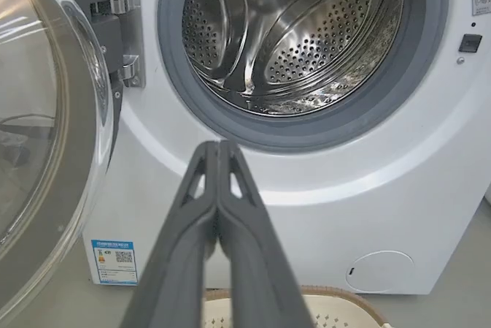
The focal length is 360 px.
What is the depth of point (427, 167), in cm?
49.1
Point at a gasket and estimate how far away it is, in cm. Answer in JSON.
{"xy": [178, 60], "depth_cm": 44.2}
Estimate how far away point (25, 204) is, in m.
0.315
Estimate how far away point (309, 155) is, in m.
0.507
